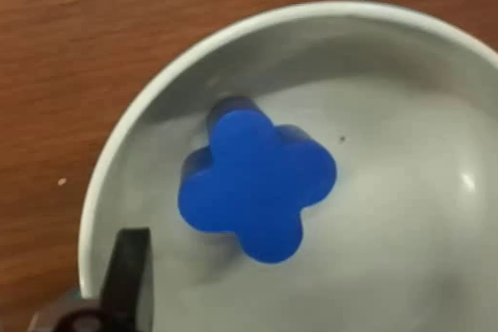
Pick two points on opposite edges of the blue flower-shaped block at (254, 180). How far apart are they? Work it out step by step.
Real span ≈ 3.6 cm
Edges: (225, 232), (285, 125)
Span in the image = √((285 − 225)² + (232 − 125)²) = 123 px
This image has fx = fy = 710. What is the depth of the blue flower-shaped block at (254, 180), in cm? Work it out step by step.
Depth = focal length × real span ÷ span in the image = 710 × 3.6 ÷ 123 = 20.8 cm
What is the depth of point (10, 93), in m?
0.234
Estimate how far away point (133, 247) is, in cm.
14.3
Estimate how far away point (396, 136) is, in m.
0.212
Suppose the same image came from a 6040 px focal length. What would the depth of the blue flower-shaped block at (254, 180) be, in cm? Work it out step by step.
Depth = focal length × real span ÷ span in the image = 6040 × 3.6 ÷ 123 = 176.8 cm
